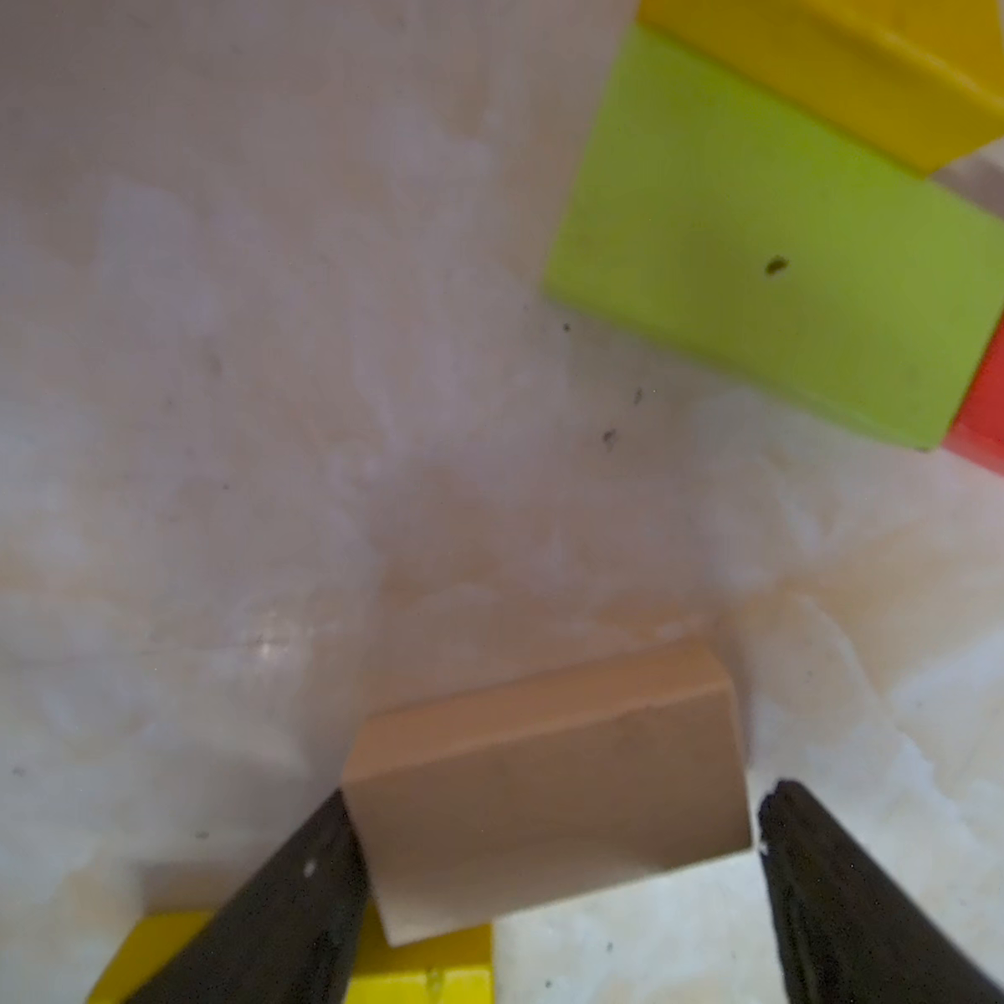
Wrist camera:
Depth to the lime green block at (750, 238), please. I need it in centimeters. About 7.2 centimeters from the camera.
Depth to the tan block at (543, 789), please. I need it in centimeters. About 8.4 centimeters from the camera.
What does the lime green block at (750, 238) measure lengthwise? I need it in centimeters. I'd put the lime green block at (750, 238) at 6.0 centimeters.
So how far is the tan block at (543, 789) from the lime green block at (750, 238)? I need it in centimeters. Roughly 7.7 centimeters.
